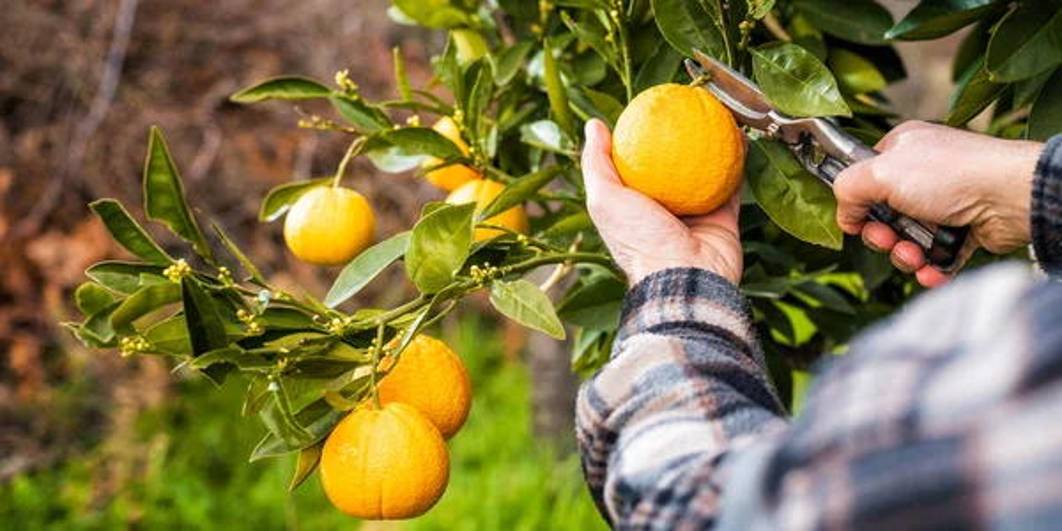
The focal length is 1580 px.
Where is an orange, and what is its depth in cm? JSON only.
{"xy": [680, 149], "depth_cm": 89.0}
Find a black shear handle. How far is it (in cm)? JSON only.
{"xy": [908, 227], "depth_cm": 92.1}
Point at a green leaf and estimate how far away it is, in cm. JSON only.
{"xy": [169, 195], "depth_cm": 92.0}
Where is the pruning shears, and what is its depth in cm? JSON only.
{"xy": [820, 153], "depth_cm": 92.2}
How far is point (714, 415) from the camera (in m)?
0.742
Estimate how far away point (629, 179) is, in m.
0.916
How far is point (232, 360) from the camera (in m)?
0.861
